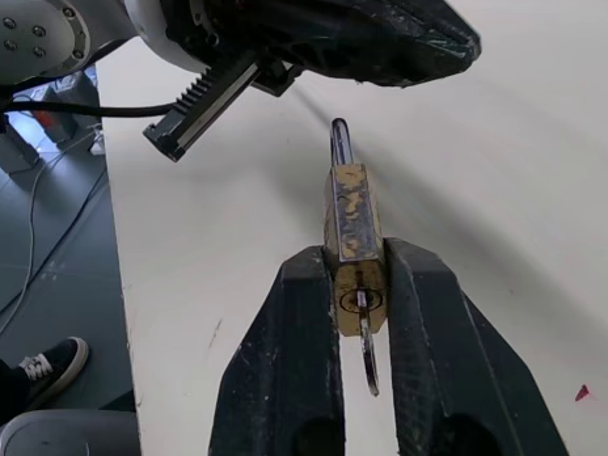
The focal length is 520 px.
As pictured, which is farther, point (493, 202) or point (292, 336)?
point (493, 202)

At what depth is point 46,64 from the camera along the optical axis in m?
0.233

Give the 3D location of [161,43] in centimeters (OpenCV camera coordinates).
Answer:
(-4.6, -6.0, 16.6)

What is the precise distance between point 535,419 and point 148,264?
246mm

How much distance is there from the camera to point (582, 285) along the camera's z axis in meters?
0.202

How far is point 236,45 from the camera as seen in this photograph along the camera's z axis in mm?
169

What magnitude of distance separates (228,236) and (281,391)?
0.710 feet

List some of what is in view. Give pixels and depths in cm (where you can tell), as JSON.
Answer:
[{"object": "brass padlock", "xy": [353, 241], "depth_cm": 9.6}, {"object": "small silvery key", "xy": [368, 359]}]

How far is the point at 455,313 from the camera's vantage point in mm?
73

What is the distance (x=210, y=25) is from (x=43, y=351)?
1110 millimetres

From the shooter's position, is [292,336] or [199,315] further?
[199,315]

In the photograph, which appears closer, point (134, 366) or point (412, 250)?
point (412, 250)

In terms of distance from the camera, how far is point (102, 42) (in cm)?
23.2

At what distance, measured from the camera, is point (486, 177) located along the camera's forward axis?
24.9 cm

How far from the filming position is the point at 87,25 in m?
0.221

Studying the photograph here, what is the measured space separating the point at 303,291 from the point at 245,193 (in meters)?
0.219

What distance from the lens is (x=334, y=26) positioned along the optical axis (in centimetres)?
13.7

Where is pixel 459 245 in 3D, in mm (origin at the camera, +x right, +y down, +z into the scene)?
(69, 8, 230)
